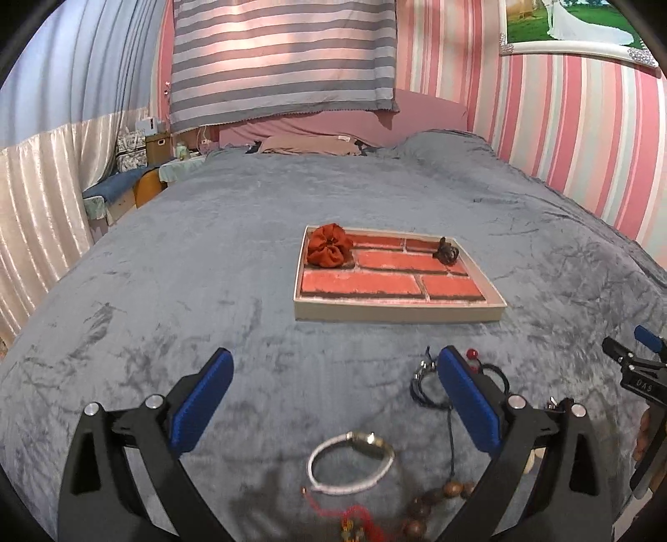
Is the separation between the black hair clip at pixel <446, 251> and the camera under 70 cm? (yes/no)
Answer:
yes
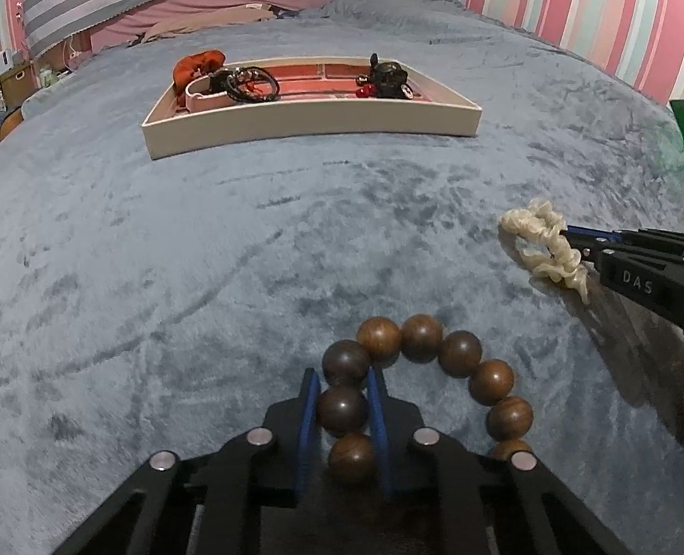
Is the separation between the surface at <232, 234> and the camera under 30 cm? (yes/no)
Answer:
yes
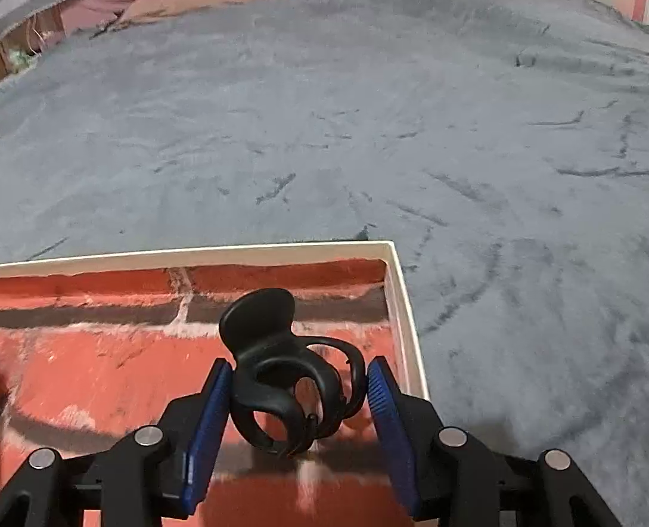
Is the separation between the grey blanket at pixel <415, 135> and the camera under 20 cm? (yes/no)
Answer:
no
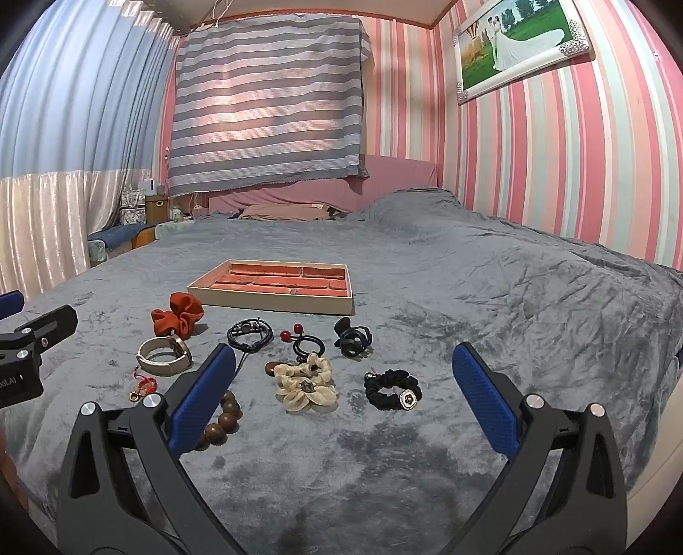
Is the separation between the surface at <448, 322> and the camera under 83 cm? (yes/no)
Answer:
yes
